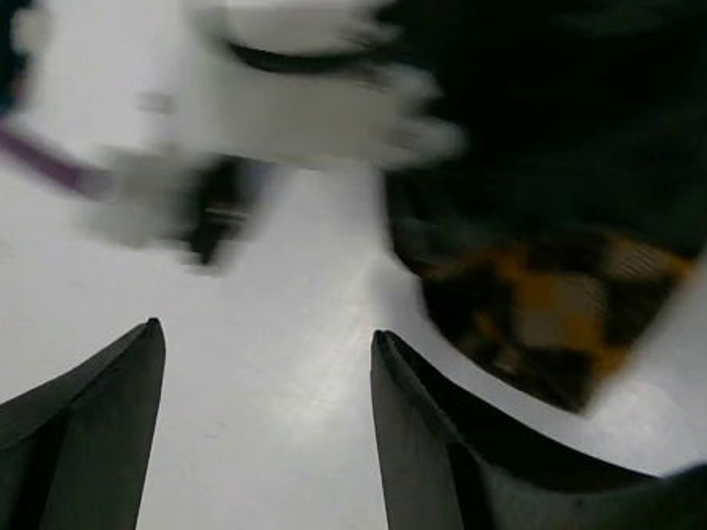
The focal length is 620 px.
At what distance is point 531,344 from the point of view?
0.248 meters

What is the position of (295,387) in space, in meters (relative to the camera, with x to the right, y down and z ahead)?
(-0.027, 0.057, 0.285)

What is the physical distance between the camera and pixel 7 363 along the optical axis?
323mm

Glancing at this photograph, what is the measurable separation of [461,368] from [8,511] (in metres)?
0.219

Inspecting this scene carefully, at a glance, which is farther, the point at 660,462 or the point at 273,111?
the point at 660,462

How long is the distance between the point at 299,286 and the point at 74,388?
0.189 metres

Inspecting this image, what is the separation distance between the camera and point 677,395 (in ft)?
0.818

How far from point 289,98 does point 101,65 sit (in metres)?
0.203

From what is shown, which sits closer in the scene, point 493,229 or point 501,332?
point 493,229

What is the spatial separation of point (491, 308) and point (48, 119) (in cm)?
24.6

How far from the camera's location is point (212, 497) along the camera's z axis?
0.296m

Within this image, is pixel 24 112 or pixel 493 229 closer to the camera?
pixel 493 229

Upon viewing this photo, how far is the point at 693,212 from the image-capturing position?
200mm

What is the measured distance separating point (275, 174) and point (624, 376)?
0.170 meters

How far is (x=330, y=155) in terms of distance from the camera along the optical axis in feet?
0.481

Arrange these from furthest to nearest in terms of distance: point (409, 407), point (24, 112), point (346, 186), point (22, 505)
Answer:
point (24, 112) → point (346, 186) → point (409, 407) → point (22, 505)

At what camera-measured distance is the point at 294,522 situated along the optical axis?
0.939 ft

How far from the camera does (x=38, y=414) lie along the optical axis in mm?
85

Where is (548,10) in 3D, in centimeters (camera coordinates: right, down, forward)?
(3.9, -5.2, 13.0)

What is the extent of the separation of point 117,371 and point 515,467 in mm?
70

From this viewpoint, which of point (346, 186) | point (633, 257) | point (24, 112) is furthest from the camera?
point (24, 112)

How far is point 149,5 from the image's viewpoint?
0.300 m

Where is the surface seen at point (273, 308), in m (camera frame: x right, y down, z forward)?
(-0.038, 0.020, 0.287)
